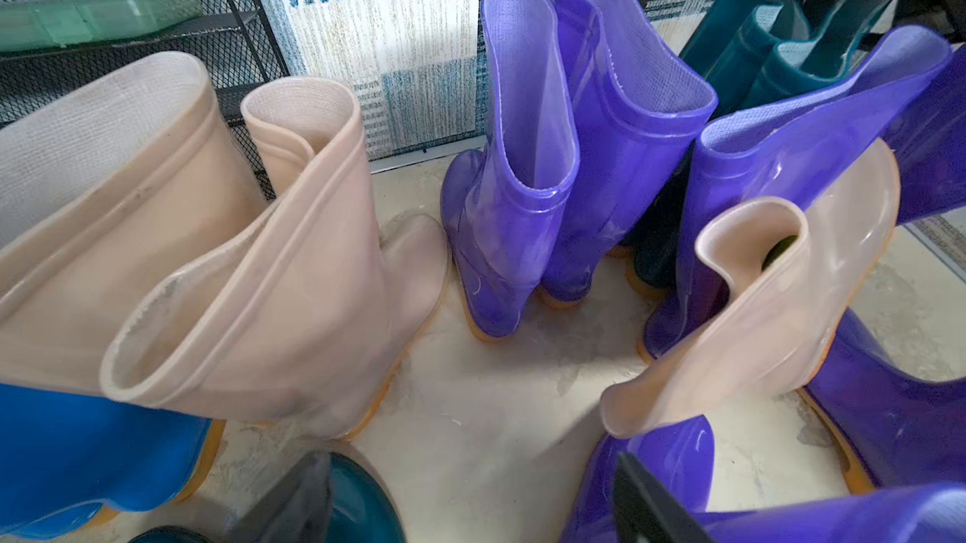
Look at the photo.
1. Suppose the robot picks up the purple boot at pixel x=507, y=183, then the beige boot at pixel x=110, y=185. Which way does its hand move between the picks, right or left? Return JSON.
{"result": "left"}
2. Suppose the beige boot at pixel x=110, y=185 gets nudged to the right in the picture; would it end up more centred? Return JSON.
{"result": "yes"}
